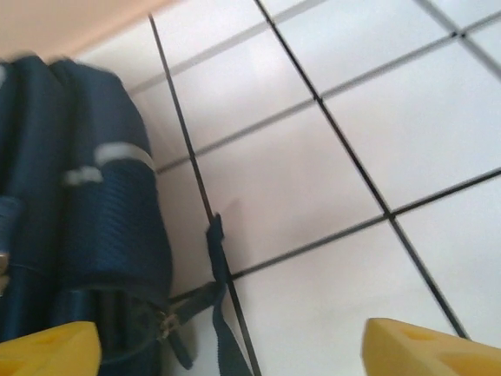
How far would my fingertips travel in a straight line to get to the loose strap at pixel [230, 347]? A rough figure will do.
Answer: 9 centimetres.
